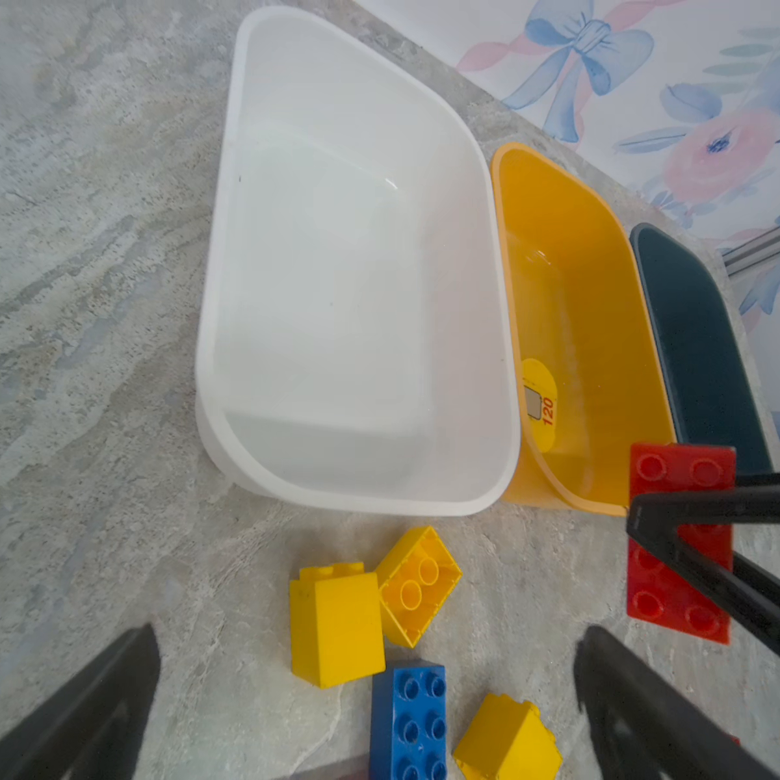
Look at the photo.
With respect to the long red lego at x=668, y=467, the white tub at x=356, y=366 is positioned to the left in the frame.
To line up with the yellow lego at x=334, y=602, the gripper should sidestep left.
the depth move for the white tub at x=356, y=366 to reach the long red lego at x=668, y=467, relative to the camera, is closer
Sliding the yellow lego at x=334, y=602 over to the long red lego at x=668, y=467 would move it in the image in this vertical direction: up.
